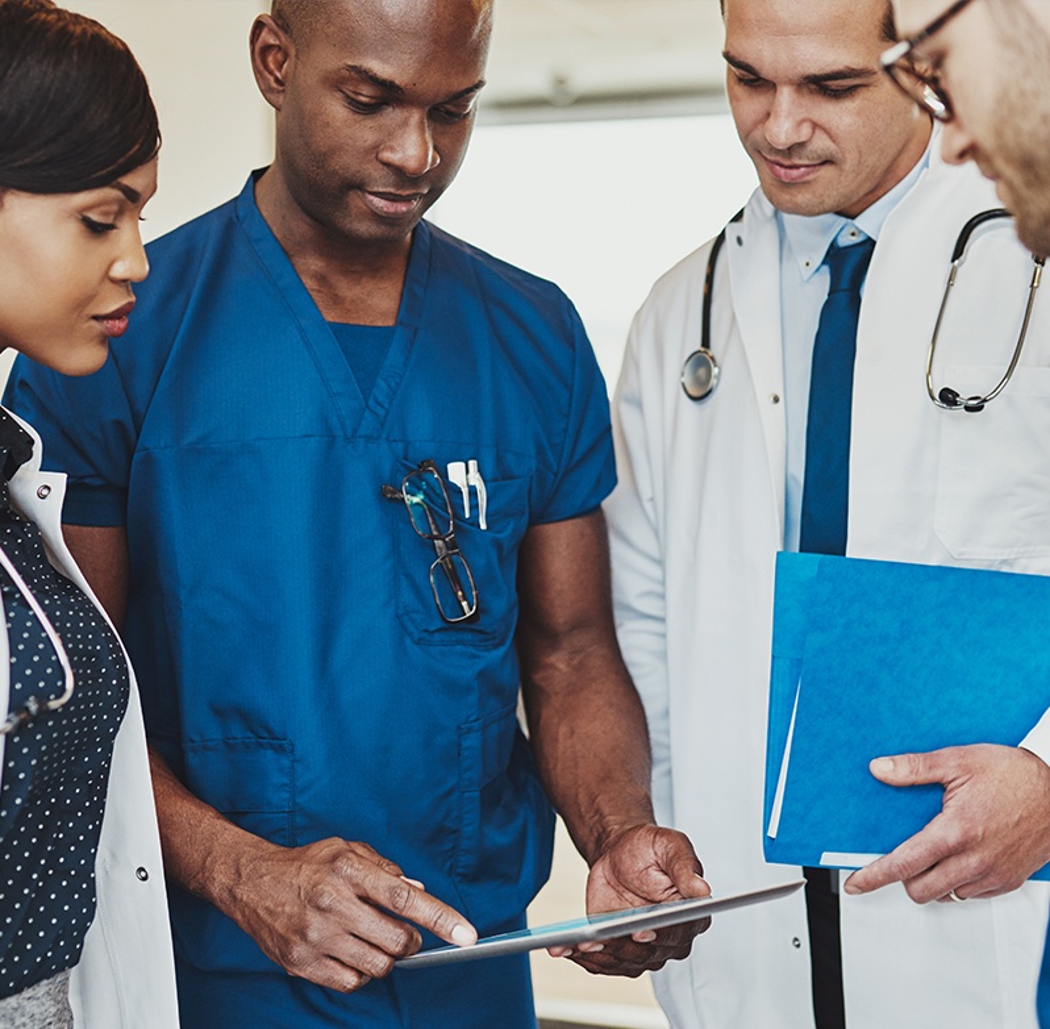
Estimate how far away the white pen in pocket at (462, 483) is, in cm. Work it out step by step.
Edges: (459, 461), (465, 519)
Physical size: about 6.4 cm
Size in the image = sqrt((465 - 459)^2 + (519 - 461)^2) = 58 px
Focal length: about 1390 px
Depth = focal length * physical size / size in the image = 1390 * 6.4 / 58 = 153.4 cm
